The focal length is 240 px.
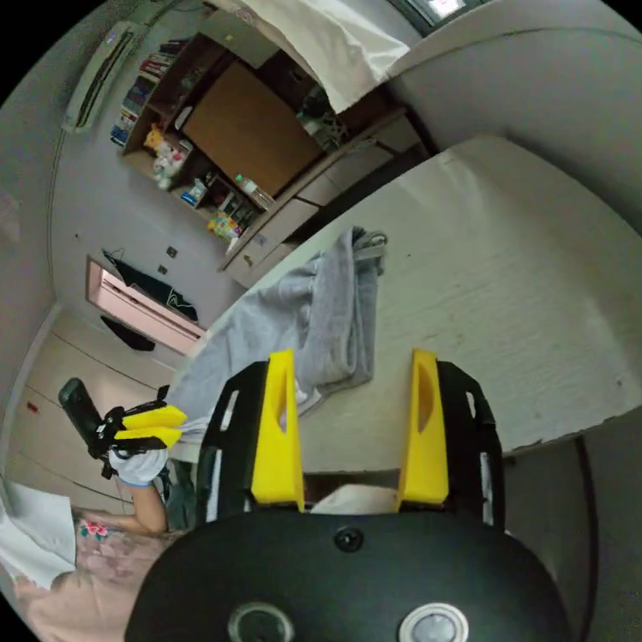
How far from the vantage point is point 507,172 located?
7.81 inches

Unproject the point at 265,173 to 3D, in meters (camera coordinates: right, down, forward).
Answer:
(-0.328, -0.824, 1.221)

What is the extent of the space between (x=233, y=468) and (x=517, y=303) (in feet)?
0.600

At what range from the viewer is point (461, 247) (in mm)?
192

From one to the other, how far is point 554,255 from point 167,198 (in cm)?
235.6

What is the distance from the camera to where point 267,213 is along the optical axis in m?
1.285

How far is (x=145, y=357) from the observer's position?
3294 millimetres

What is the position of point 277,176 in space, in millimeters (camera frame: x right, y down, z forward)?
(-262, -810, 1233)

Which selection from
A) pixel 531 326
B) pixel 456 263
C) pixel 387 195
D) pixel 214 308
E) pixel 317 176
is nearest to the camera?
pixel 531 326

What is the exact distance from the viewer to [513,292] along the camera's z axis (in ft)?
0.444

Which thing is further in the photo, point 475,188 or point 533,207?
point 475,188

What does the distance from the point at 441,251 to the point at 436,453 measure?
198mm

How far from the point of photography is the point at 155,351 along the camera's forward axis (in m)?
3.294

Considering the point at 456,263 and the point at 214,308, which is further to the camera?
the point at 214,308

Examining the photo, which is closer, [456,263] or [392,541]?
[392,541]

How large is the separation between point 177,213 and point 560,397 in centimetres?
239.0

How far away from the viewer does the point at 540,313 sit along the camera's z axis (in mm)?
113

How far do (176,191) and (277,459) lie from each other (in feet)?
6.592

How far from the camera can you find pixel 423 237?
9.33 inches

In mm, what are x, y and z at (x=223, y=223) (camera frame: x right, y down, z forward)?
(-693, -689, 1581)

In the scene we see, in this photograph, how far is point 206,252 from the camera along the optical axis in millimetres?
2088

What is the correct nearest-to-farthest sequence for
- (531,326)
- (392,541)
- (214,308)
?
1. (392,541)
2. (531,326)
3. (214,308)

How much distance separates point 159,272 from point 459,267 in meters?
2.827
